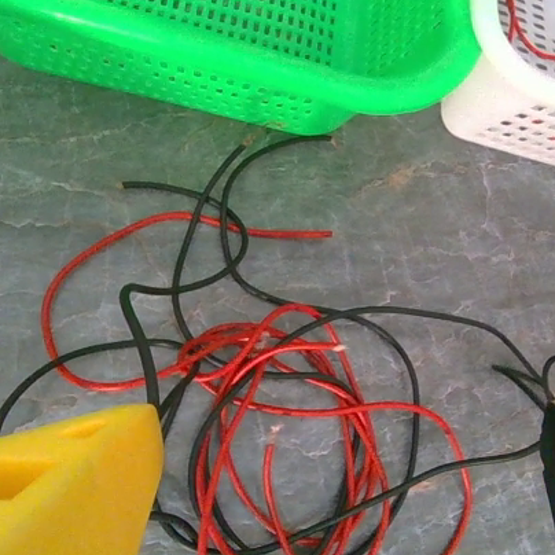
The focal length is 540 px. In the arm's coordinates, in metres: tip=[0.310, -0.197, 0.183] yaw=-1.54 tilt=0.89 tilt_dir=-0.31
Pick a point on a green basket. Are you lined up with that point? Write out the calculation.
Green basket: at (290, 15)
Where the gripper would land if lowered straight down: (208, 436)
Gap right in the image ≈ 0.031 m
Gap up in the image ≈ 0.239 m
Image right, in the arm's axes = (cos(yaw), sin(yaw)) = (cos(-1.54), sin(-1.54)) = (0.031, -1.000)
Image up, in the arm's axes = (-sin(yaw), cos(yaw)) = (1.000, 0.031)
Move = gap right × image right + gap up × image up = 0.031 × (0.031, -1.000) + 0.239 × (1.000, 0.031) = (0.240, -0.024) m
New position = tip + move = (0.310, -0.197) + (0.240, -0.024) = (0.550, -0.221) m
Distance to move = √(0.240² + (-0.024)²) = 0.241 m
Lined up (within 0.02 m)? 0.241 ≥ 0.02, so no
